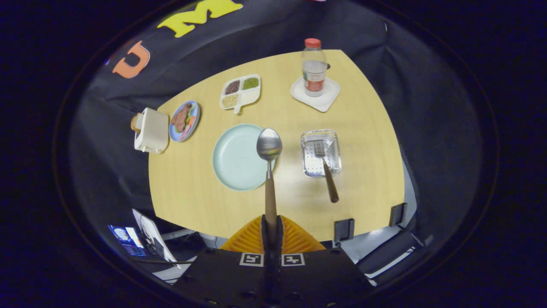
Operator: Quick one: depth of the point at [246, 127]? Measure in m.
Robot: 0.390
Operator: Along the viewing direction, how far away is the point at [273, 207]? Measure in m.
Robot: 0.137
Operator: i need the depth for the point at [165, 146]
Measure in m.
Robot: 0.475
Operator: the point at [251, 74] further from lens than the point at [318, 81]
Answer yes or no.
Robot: yes
